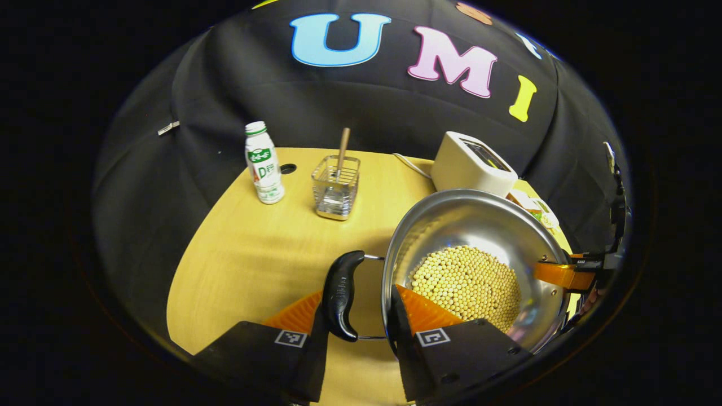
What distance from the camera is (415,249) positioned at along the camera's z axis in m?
0.197

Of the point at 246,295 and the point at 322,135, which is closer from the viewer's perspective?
the point at 246,295

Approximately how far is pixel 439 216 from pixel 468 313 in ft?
0.463

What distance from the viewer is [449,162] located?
40.3cm

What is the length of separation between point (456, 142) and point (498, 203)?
0.770 ft

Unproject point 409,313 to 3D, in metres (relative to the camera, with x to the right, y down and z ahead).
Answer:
(0.027, 0.074, 0.090)

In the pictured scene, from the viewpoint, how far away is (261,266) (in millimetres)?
253

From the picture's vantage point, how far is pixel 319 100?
0.499 metres

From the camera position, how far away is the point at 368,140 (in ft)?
2.124

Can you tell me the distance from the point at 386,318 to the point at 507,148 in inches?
37.59

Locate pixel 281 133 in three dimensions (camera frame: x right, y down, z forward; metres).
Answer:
(-0.304, -0.303, 0.563)

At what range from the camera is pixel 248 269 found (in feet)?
0.795

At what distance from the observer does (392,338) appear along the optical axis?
0.268ft

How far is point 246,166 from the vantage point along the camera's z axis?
595mm

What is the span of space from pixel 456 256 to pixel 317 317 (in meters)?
0.193

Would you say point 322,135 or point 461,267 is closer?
point 461,267

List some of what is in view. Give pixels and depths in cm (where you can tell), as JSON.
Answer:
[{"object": "steel pot", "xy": [468, 220], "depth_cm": 21.7}, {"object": "drink bottle", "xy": [262, 163], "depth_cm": 28.4}, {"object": "wire basket", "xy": [335, 186]}, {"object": "wooden table", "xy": [248, 260], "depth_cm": 25.6}]

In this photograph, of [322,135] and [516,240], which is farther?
[322,135]
